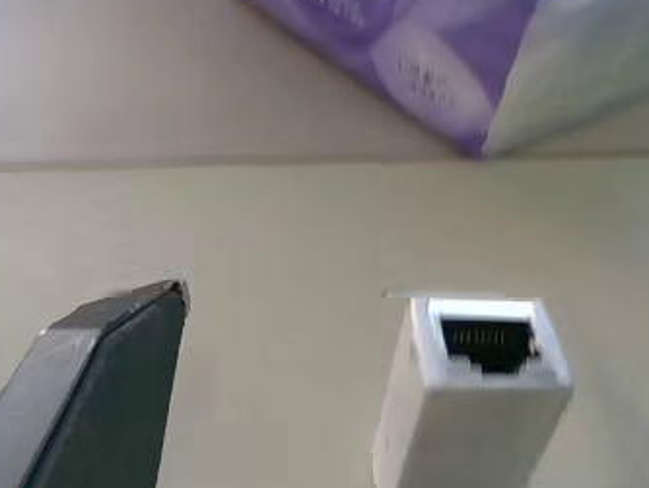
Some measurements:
**camera to the spot at x=403, y=203 longer than camera to the spot at x=358, y=477? Yes or no?**
yes

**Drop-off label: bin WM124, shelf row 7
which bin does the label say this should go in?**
It should go in bin WM124.

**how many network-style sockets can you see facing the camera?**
There is one socket visible.

**Determine whether the white coupler at pixel x=471, y=411 or the purple tissue pack at pixel x=420, y=4 is closer to the camera.**
white coupler

**How far does the spot at x=317, y=195 lie from the point of view of this shot in centimetres? Just the number.**
19.0

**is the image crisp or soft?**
Soft and a bit blurry.

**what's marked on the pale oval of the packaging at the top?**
Small dark printing, too blurry to read.

